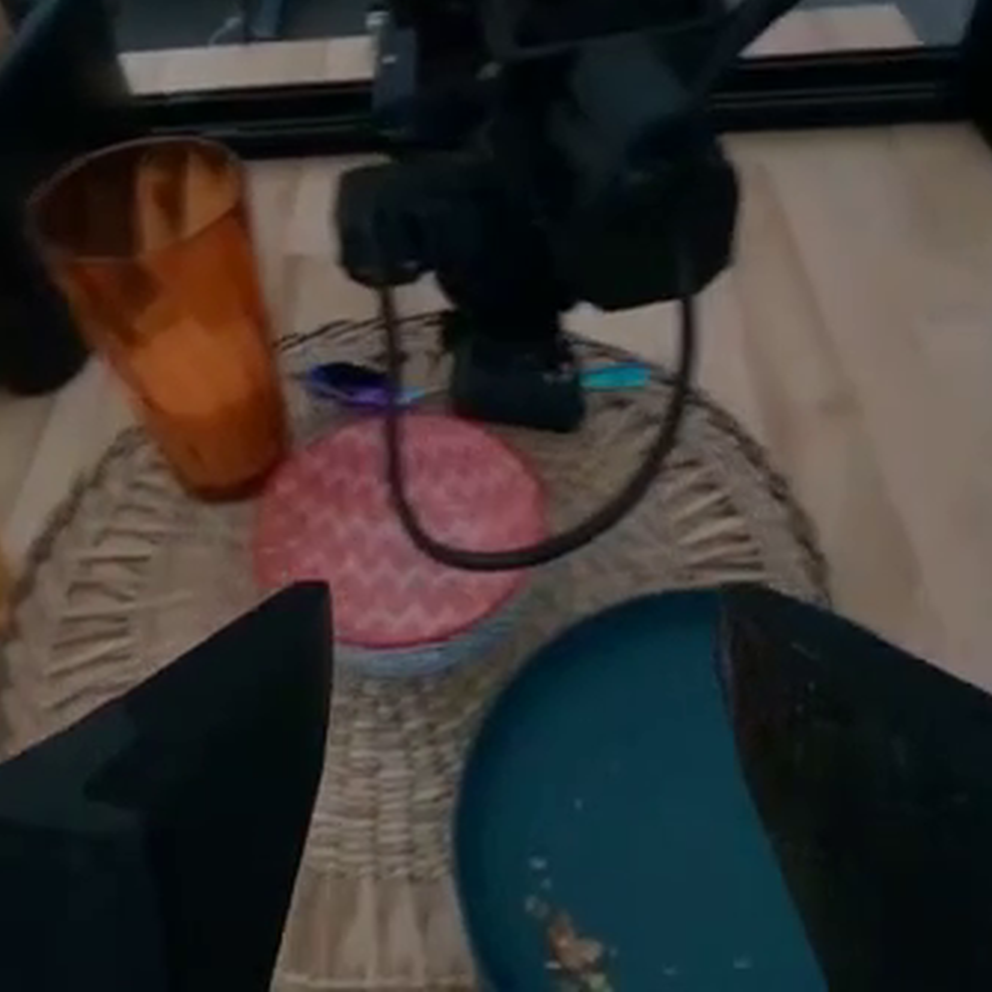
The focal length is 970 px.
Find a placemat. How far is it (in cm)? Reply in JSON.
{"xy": [135, 586], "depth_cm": 45.7}
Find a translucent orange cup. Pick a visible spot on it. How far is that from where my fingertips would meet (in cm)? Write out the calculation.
Where the fingertips would meet: at (544, 635), depth ≈ 11.0 cm
Translucent orange cup: at (141, 221), depth ≈ 43.2 cm
Forward = object depth - fingertip depth = 43.2 - 11.0 = 32.2 cm
Right of the fingertips ≈ -15.1 cm
Down from the fingertips ≈ -13.0 cm
Distance = √(forward² + right² + down²) = √(32.2² + (-15.1)² + (-13.0)²) = 37.9 cm
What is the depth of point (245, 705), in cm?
7.5
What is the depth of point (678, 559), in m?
0.44
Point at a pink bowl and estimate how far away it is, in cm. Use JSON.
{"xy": [405, 601], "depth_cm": 37.2}
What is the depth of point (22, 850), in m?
0.05
